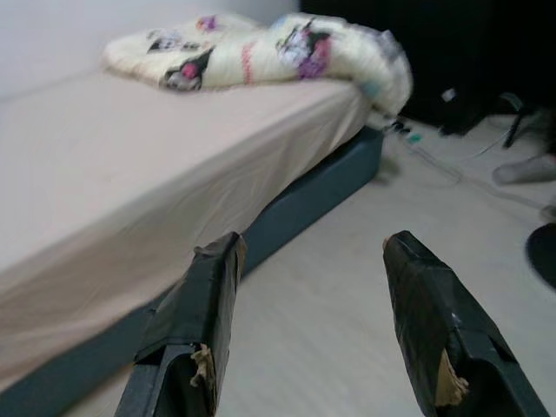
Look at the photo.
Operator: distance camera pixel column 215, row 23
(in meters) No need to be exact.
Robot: Depth: 1.41m.
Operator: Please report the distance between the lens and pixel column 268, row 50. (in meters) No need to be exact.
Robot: It's roughly 1.02m from the lens.
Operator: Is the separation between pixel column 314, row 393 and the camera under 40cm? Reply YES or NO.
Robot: NO.
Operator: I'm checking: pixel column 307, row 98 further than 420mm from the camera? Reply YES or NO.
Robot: YES.
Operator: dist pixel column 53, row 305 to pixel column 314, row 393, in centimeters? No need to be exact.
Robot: roughly 58cm
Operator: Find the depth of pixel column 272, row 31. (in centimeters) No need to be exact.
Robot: Close to 112cm.
